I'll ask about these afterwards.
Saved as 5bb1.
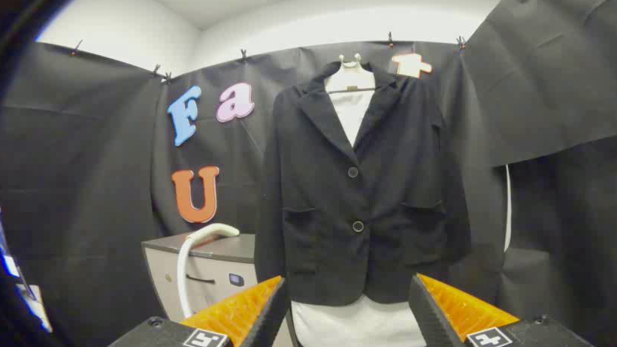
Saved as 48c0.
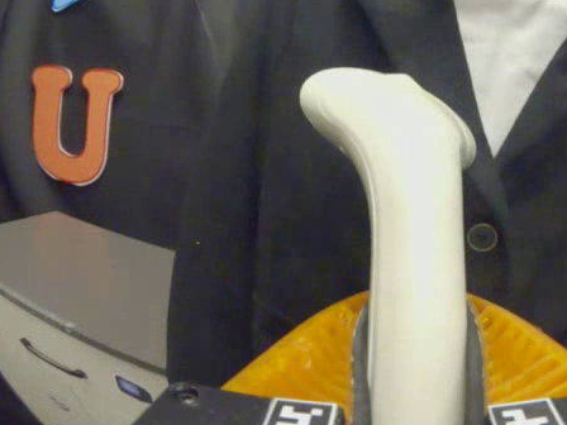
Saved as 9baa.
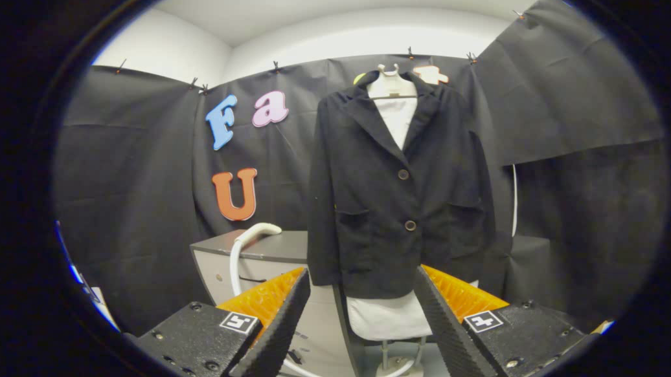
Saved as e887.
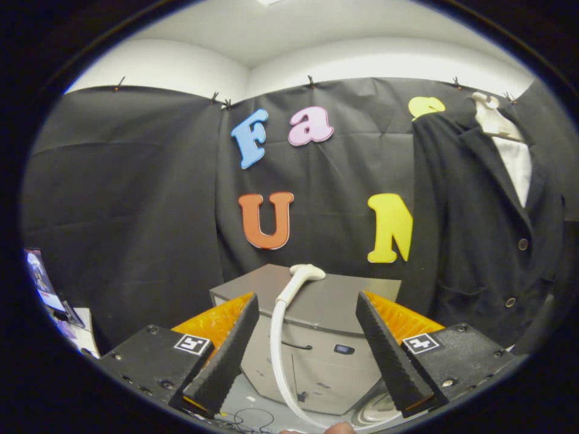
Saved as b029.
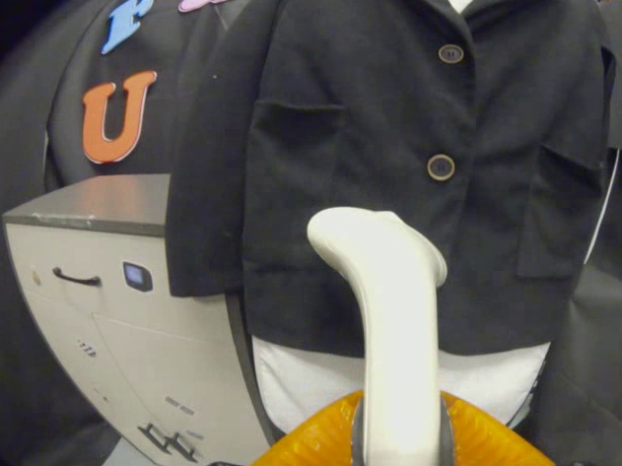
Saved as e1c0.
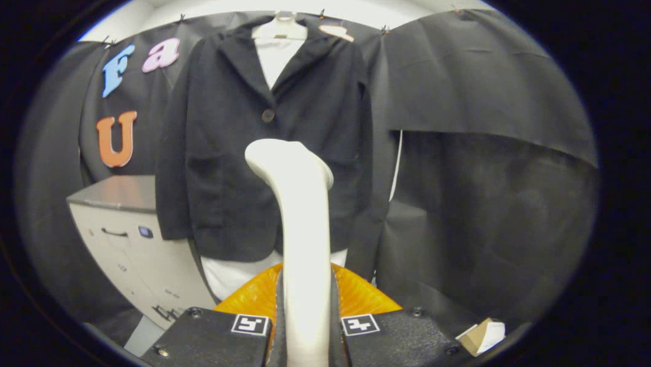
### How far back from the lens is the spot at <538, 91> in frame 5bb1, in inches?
Maybe 16.8 inches.

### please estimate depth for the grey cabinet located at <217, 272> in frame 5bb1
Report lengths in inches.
Close to 21.6 inches.

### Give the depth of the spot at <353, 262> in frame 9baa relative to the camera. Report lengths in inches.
It's about 17.0 inches away.

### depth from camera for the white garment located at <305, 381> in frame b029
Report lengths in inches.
Maybe 11.4 inches.

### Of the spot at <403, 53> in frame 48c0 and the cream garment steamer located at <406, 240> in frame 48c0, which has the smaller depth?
The closer one is the cream garment steamer located at <406, 240> in frame 48c0.

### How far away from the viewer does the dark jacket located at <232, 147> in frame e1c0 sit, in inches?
12.7 inches from the camera.

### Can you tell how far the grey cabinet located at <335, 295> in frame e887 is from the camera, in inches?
Maybe 17.3 inches.

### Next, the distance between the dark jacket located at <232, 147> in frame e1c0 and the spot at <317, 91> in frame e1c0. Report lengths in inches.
approx 8.3 inches

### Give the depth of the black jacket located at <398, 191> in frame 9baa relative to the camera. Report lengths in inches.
Somewhere near 17.3 inches.

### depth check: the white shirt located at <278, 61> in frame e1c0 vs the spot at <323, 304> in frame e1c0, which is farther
The more distant is the white shirt located at <278, 61> in frame e1c0.

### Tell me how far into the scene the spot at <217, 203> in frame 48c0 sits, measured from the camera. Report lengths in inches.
11.3 inches, roughly.

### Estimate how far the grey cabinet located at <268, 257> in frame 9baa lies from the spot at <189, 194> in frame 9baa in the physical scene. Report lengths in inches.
Roughly 32.9 inches.

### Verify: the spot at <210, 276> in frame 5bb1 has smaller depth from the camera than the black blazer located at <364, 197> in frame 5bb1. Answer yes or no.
no

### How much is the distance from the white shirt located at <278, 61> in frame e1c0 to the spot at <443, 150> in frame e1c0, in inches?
roughly 26.7 inches

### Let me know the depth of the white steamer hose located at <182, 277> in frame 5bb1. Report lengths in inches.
It's 19.8 inches away.

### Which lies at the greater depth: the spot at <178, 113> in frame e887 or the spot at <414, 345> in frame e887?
The spot at <178, 113> in frame e887 is the more distant one.

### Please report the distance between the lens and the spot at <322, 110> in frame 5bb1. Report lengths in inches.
That's 21.6 inches.

